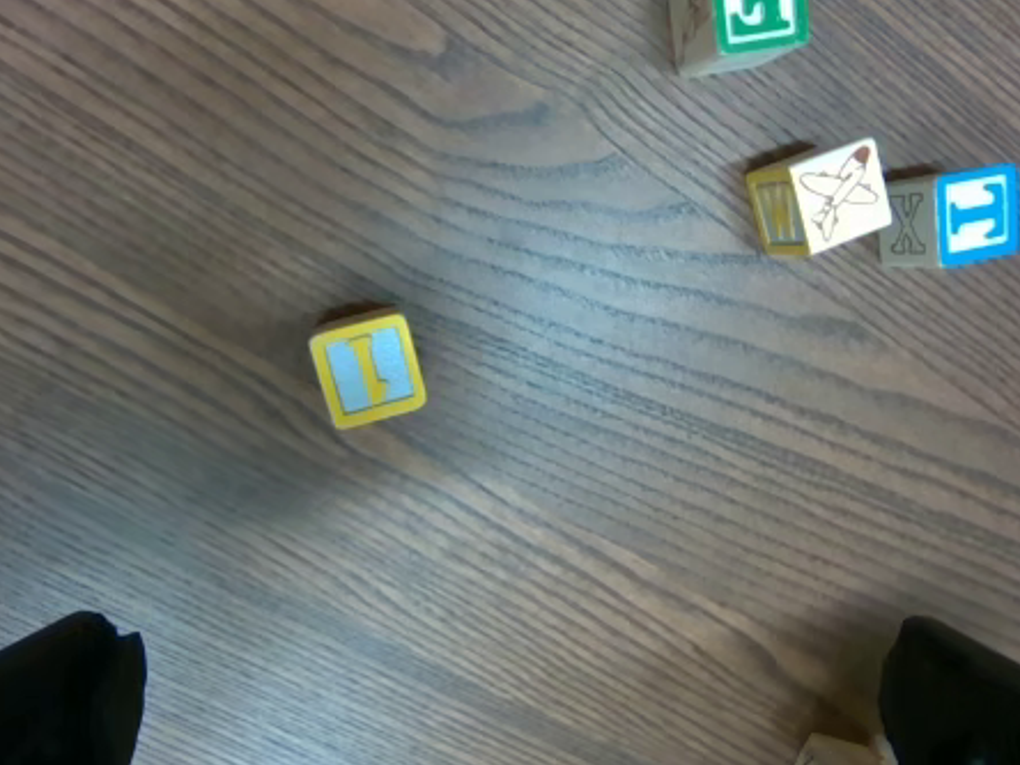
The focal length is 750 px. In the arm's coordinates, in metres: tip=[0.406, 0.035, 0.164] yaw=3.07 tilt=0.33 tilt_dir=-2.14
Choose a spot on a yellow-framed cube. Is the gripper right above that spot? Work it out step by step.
Yellow-framed cube: pixel (368, 373)
Spot straight below the gripper: (404, 411)
Offset right in the picture ≈ -0.012 m
Offset up in the picture ≈ 0.018 m
Picture right, in the arm's axes = (cos(yaw), sin(yaw)) = (cos(3.07), sin(3.07)) = (-0.997, 0.072)
Picture up, in the arm's axes = (-sin(yaw), cos(yaw)) = (-0.072, -0.997)
Move = offset right · picture right + offset up · picture up = -0.012 · (-0.997, 0.072) + 0.018 · (-0.072, -0.997) = (0.011, -0.019) m
Goal = tip + move = (0.406, 0.035) + (0.011, -0.019) = (0.417, 0.016) m
Distance to move = √(0.011² + (-0.019)²) = 0.022 m
Lined up (within 0.02 m)? 0.022 ≥ 0.02, so no
